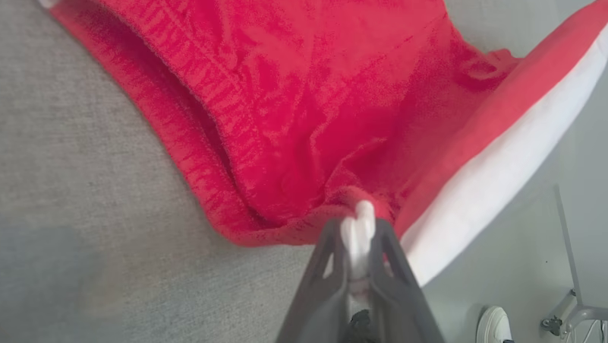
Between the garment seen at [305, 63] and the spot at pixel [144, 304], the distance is 12.8 centimeters.
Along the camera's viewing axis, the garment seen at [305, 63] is 19.1 centimeters out.
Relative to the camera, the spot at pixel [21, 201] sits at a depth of 13.4 centimeters.
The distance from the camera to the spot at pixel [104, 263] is 14.8 centimeters.
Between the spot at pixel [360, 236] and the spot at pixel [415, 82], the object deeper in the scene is the spot at pixel [415, 82].
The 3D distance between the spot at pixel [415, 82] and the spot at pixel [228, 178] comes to 14.0 centimeters.
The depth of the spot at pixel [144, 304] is 15.6 centimeters.
